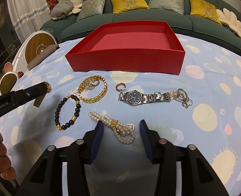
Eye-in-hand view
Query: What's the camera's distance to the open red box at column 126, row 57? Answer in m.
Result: Somewhere near 0.169 m.
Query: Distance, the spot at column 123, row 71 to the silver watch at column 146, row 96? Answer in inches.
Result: Looks like 3.0 in.
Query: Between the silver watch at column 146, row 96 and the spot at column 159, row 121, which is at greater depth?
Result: The silver watch at column 146, row 96 sits farther back.
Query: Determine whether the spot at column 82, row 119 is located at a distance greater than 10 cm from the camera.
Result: yep
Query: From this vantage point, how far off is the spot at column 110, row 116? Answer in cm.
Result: Around 14.3 cm.
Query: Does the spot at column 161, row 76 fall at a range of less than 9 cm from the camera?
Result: nope
